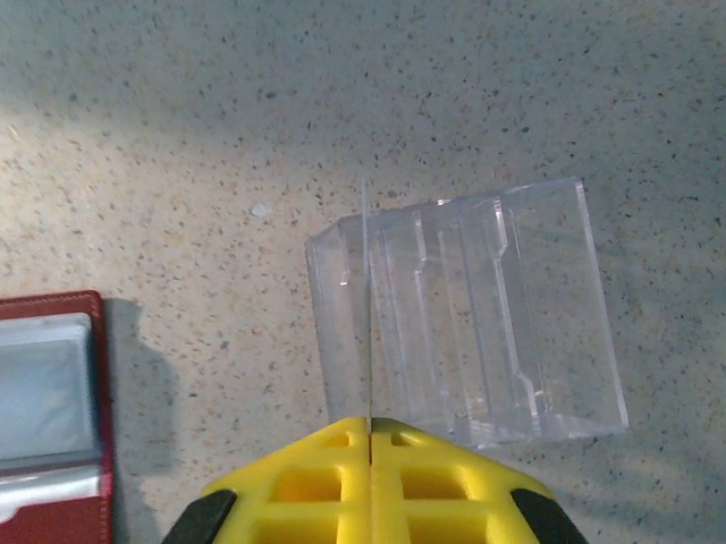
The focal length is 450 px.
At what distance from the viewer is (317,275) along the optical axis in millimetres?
233

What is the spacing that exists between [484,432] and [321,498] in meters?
0.176

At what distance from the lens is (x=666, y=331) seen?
0.784 feet

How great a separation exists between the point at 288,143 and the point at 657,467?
262 mm

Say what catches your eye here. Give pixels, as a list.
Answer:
- clear tray (477, 317)
- card (365, 295)

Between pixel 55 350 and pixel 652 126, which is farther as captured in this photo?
pixel 652 126

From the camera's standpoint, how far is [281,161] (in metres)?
0.238

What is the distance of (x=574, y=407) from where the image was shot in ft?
0.766

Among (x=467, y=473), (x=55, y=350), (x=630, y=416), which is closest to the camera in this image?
(x=467, y=473)

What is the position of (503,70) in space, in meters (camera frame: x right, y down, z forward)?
(0.078, -0.116, 0.249)

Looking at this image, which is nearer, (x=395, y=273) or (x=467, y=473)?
(x=467, y=473)

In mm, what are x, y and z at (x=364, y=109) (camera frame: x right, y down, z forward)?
(0, -92, 243)

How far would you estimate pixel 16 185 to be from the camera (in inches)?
9.04

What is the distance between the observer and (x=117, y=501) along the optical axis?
21.8 centimetres

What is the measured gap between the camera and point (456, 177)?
0.794ft

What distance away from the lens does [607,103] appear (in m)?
0.249

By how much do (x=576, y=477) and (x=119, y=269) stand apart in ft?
0.859

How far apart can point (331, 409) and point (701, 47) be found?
0.965ft
